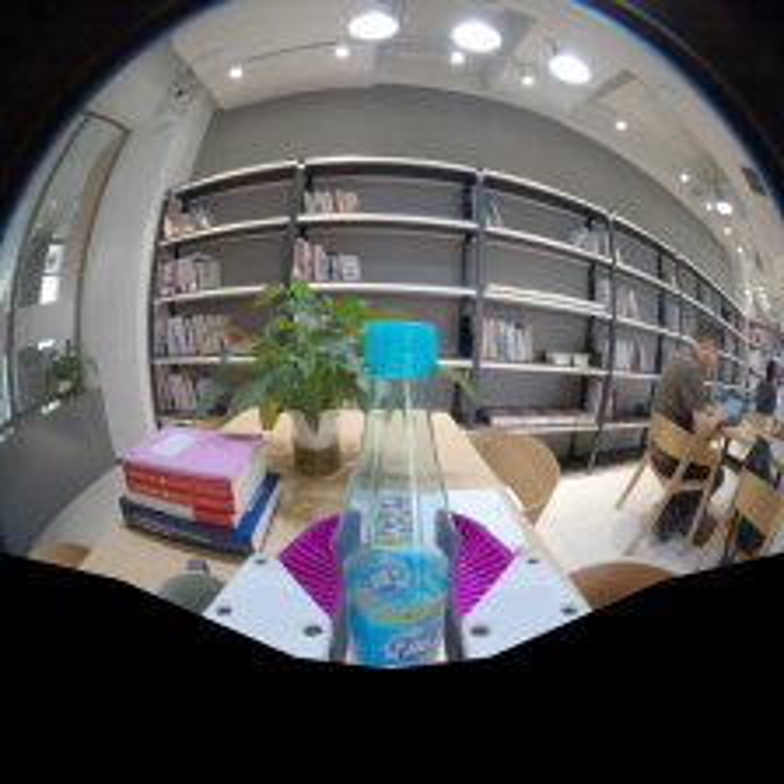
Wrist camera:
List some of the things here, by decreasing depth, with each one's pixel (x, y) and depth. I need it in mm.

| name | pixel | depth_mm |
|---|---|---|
| black metal bookshelf | [642, 285] | 1970 |
| wooden chair | [519, 463] | 827 |
| green potted plant | [306, 362] | 397 |
| pink book | [197, 453] | 360 |
| blue book | [257, 519] | 349 |
| green cup | [194, 589] | 184 |

